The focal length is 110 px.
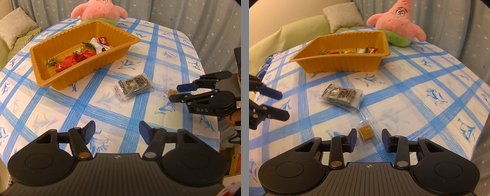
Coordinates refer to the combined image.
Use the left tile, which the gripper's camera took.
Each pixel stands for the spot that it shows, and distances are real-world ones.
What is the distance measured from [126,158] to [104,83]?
0.718 feet

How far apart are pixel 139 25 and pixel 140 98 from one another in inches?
18.64

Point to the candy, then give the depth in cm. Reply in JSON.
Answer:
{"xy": [171, 92], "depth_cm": 24.2}

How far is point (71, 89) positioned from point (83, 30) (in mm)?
232

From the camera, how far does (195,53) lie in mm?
390

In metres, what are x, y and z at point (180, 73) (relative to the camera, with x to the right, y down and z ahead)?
(0.193, -0.069, 0.302)

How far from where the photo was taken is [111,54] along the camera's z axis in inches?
10.27

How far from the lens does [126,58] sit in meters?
0.324

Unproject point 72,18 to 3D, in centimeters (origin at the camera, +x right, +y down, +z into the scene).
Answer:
(-18.9, -32.1, 35.6)

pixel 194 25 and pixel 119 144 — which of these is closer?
pixel 119 144

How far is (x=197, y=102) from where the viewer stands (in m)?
0.154

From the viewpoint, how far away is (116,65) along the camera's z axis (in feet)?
0.992

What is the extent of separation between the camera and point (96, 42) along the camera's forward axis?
325 mm

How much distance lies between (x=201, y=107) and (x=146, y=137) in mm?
118

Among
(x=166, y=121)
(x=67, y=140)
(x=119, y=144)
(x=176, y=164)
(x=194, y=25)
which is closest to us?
(x=176, y=164)

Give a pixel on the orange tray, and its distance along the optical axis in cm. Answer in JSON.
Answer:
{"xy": [90, 67], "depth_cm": 25.5}

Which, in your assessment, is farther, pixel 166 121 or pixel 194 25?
pixel 194 25

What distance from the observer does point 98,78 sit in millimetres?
269

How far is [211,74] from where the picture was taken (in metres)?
0.186
